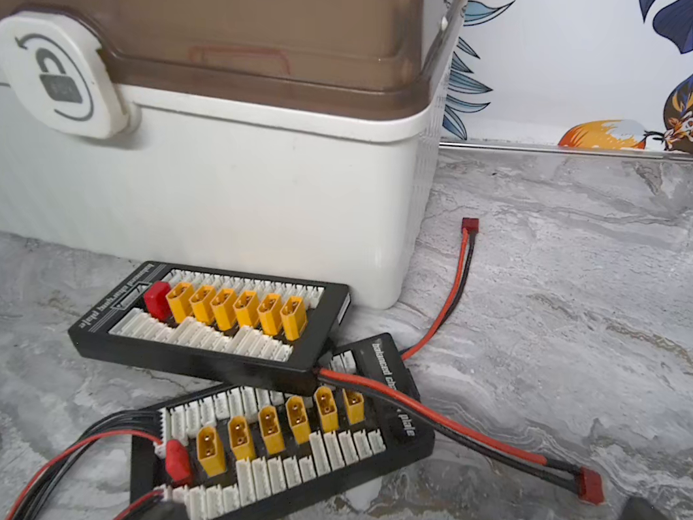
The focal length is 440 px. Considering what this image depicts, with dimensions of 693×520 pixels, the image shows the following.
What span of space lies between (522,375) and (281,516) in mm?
149

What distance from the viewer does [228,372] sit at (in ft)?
0.77

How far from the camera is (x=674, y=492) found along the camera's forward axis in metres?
0.20

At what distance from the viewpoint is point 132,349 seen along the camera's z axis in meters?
0.25

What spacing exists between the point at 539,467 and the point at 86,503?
0.22m

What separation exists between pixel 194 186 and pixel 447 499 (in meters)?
0.20

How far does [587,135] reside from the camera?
1.481 ft

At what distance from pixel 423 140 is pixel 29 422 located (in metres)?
0.25

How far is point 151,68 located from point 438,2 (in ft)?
0.44

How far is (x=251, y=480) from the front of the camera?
0.21m

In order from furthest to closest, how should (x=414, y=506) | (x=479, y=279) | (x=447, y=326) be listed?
(x=479, y=279)
(x=447, y=326)
(x=414, y=506)

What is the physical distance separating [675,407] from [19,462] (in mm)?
348

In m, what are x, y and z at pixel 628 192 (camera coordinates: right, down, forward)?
(0.257, -0.057, 0.369)

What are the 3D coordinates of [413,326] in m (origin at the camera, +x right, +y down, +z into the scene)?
(0.044, 0.041, 0.279)

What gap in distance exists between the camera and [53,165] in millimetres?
280

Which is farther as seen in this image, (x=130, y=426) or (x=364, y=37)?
(x=130, y=426)

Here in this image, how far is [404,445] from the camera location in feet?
0.69

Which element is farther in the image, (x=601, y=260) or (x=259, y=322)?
(x=601, y=260)

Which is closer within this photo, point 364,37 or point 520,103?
point 364,37

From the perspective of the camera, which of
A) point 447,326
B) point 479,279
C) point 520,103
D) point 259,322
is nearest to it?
point 259,322

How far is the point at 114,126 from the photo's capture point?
0.23m

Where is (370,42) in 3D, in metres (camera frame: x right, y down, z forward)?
(0.011, -0.081, 0.180)

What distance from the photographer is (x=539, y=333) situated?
0.27m
